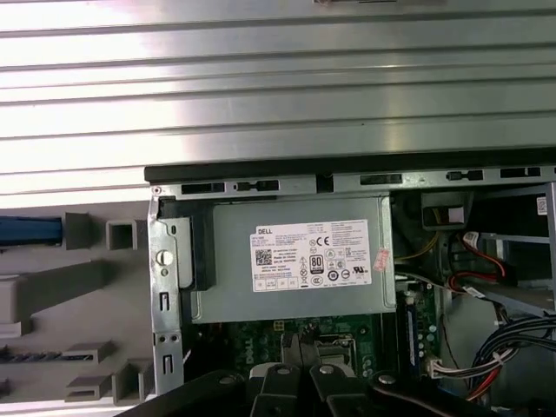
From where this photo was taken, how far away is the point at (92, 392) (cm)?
34.6
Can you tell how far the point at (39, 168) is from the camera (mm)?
377
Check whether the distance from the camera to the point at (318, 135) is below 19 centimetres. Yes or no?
No
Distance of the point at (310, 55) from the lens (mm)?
386
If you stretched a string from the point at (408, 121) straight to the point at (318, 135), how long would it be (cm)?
10.4
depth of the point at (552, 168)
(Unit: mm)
219
